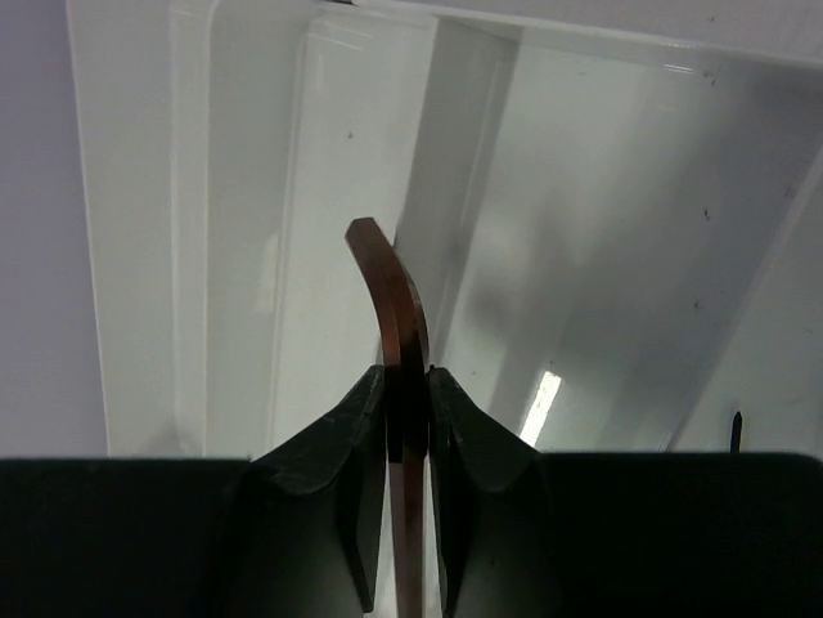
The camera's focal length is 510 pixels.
If the robot was trying to centre the white tray at (233, 258), did its aim overshoot to the left?
Answer: no
Would rotating the camera to the left push the white tray at (233, 258) further from the centre of view?
Answer: no
